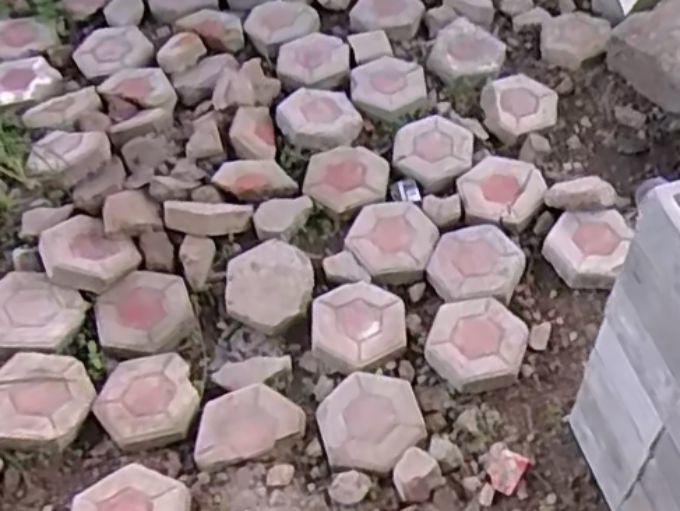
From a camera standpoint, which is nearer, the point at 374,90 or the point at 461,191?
the point at 461,191

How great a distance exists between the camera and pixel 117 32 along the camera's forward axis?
2176 millimetres

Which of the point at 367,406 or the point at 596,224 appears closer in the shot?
the point at 367,406

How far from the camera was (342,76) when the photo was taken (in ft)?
6.77

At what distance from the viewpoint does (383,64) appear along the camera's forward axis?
2.11 meters

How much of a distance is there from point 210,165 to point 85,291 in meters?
0.42

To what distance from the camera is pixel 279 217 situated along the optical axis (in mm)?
1849

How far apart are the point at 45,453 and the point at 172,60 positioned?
106.4 centimetres

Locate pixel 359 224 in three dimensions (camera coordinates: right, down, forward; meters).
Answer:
(0.046, -0.072, 1.808)

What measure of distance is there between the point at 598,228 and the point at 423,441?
640mm

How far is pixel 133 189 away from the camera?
185.2cm

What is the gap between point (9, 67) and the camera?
7.045ft

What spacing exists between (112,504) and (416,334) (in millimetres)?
672

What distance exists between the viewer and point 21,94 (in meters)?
2.00

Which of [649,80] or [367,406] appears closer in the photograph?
[367,406]

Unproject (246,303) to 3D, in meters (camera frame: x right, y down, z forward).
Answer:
(-0.199, 0.104, 1.704)

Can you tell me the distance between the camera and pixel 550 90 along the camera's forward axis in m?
1.97

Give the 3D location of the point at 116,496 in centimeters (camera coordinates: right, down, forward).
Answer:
(-39.6, 43.0, 142.3)

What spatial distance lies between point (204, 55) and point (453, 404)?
1.15 m

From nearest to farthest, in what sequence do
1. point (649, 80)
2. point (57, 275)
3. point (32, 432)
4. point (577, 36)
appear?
point (32, 432), point (57, 275), point (649, 80), point (577, 36)

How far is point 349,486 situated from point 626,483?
0.49 m

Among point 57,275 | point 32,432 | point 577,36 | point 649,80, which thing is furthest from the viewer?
point 577,36

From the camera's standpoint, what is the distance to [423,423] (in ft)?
4.91
